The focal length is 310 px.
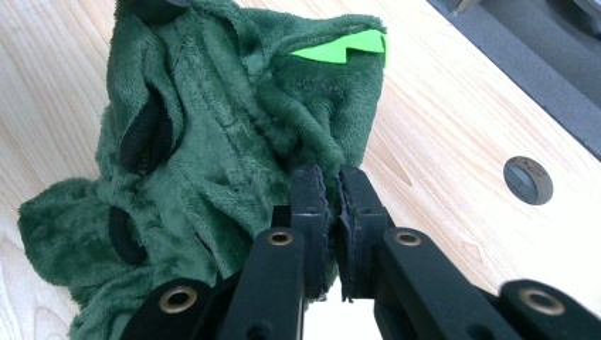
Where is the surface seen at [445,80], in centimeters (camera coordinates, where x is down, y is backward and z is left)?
(-9.5, -32.4, -15.4)

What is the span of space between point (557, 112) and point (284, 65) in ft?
4.192

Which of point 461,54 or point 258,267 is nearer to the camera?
point 258,267

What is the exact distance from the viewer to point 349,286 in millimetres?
81

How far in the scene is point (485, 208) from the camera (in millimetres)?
272

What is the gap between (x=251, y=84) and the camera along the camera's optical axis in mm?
131

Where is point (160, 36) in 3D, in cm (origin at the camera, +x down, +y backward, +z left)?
(-6.1, -14.0, 6.4)

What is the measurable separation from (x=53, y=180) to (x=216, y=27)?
0.192 metres

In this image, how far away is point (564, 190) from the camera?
0.291 meters

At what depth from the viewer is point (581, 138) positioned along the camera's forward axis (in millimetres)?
999

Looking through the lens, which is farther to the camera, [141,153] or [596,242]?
[596,242]

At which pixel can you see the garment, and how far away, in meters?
(204, 163), 0.131 meters

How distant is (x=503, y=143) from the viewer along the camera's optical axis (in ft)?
0.991

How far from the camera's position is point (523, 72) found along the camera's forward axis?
1095 millimetres

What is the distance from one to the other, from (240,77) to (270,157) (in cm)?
4.0

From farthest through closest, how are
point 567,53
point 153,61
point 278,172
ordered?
point 567,53 → point 153,61 → point 278,172

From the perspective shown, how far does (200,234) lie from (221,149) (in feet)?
0.110

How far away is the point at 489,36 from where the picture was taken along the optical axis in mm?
1146
